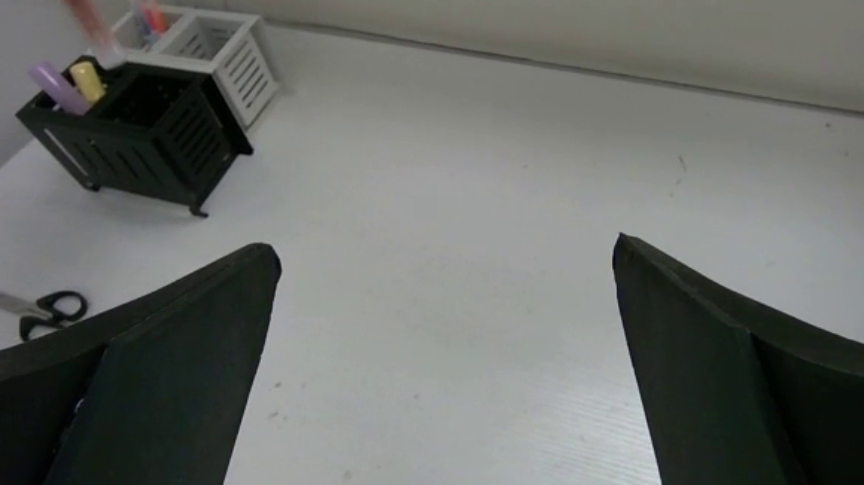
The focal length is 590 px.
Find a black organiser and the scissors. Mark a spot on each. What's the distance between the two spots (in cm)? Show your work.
Black organiser: at (161, 136), depth ≈ 59.1 cm
Scissors: at (39, 313), depth ≈ 60.9 cm
Gap in the image plane ≈ 23.1 cm
Depth gap = 60.9 − 59.1 = 1.8 cm
Total distance = √(gap in the image plane² + depth gap²) = √(23.1² + 1.8²) = 23.2 cm
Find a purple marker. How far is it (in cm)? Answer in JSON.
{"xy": [42, 75], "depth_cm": 63.0}
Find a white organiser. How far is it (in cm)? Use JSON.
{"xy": [234, 37], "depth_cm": 67.5}
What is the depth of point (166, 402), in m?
0.095
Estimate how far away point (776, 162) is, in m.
0.638
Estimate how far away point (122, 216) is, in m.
0.690
